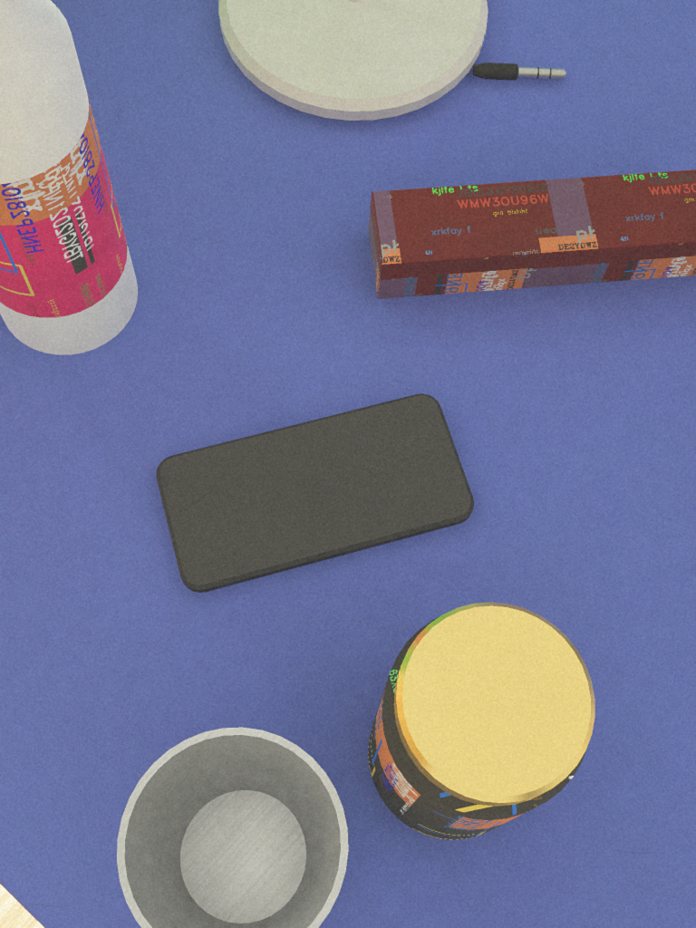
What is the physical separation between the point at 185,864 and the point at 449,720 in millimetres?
179

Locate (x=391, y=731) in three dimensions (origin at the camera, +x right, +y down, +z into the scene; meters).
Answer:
(0.016, 0.098, 0.405)

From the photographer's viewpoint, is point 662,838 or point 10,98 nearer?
point 10,98

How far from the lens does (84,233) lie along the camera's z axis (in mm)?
517

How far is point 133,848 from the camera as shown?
1.443 feet

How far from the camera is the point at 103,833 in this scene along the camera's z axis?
0.507 m

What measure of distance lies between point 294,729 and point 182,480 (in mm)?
138

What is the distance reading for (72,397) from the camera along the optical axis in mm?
591

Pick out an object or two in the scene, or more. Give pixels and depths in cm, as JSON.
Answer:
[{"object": "jar", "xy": [479, 720], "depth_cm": 39.0}, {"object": "plug", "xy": [515, 72], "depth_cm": 67.5}]

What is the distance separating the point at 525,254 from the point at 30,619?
0.318 metres

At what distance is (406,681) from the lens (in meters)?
0.394

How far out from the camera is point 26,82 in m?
0.426

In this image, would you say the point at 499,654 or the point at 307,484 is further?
the point at 307,484

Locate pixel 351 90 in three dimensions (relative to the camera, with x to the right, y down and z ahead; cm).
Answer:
(0.2, -22.1, 65.4)

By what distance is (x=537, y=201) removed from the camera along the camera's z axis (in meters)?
0.605

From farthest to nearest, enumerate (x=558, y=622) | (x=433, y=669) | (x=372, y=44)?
(x=372, y=44) → (x=558, y=622) → (x=433, y=669)

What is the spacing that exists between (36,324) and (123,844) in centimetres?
27.1

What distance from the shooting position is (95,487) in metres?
0.572
